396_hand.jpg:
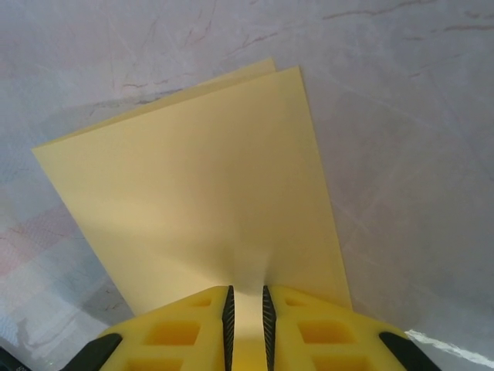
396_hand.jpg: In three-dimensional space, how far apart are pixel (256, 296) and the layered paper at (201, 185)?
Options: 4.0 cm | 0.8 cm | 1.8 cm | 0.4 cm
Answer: 4.0 cm
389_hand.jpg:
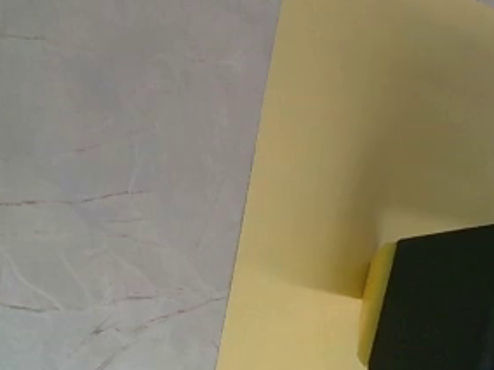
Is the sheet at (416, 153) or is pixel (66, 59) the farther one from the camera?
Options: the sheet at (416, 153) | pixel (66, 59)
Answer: the sheet at (416, 153)
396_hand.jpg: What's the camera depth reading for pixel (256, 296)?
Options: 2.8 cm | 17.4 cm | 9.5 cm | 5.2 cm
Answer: 9.5 cm
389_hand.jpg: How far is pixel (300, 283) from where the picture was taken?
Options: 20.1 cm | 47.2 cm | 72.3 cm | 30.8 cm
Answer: 20.1 cm
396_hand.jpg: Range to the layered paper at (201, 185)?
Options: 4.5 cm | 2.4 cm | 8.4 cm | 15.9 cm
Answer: 8.4 cm
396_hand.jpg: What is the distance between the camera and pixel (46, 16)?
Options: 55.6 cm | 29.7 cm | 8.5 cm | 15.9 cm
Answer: 8.5 cm
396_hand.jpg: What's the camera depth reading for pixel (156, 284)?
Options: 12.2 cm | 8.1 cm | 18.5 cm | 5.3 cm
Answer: 12.2 cm
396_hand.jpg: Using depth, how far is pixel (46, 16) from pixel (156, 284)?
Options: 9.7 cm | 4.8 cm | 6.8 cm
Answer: 9.7 cm
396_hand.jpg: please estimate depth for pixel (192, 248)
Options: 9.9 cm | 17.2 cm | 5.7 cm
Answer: 9.9 cm
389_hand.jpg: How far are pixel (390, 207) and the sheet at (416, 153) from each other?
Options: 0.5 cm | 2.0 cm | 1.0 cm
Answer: 2.0 cm
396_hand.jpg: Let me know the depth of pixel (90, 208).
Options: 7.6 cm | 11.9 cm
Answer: 11.9 cm
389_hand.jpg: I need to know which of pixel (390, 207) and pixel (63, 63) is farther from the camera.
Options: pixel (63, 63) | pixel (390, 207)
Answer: pixel (390, 207)
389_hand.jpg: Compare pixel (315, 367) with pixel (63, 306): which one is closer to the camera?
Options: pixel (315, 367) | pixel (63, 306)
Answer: pixel (63, 306)
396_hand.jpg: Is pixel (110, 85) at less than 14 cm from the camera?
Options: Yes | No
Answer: Yes
